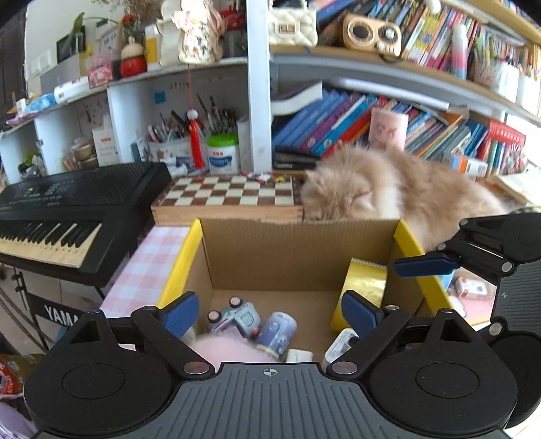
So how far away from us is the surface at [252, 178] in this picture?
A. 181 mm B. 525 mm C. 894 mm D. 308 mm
B
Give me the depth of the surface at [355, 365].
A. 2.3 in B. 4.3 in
A
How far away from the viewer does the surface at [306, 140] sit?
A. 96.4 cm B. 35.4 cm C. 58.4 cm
C
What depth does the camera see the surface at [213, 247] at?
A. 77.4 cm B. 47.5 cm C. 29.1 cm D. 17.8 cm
C
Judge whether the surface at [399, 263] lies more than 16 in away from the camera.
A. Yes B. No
B
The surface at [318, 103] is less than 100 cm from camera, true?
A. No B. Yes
B
